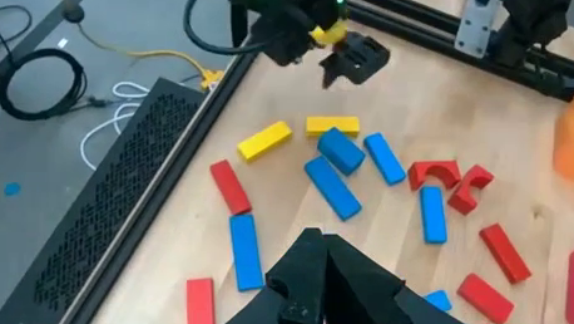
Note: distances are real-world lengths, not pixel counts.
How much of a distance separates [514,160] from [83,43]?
67.42 inches

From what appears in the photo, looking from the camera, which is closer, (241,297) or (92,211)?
(241,297)

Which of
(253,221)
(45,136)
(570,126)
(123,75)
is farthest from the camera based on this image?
(123,75)

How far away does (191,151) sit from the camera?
0.55m

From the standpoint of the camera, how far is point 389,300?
0.07m

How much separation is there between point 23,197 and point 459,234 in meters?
1.42

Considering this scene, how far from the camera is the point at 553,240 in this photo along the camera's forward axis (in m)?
0.54

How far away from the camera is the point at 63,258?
74.2cm

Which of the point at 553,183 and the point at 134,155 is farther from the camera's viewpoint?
the point at 134,155

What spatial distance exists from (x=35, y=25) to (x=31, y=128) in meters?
0.53

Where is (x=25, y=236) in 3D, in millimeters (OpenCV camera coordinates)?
(-858, 245, 1318)

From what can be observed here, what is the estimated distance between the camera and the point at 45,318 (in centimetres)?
69.0

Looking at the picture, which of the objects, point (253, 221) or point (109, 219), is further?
point (109, 219)

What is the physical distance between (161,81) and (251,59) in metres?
0.40

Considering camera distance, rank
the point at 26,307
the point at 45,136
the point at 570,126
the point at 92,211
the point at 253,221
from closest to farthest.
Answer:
the point at 253,221 → the point at 570,126 → the point at 26,307 → the point at 92,211 → the point at 45,136

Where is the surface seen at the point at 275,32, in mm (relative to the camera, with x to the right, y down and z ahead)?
(-12, -131, 418)

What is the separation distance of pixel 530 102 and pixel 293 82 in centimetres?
38.5

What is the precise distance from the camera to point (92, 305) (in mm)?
445

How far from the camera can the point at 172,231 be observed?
1.651ft

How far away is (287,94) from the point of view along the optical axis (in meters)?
0.62

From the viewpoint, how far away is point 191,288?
18.12 inches

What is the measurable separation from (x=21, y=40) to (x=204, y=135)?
158.0cm

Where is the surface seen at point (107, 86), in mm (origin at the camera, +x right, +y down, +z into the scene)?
(-714, -300, 1626)
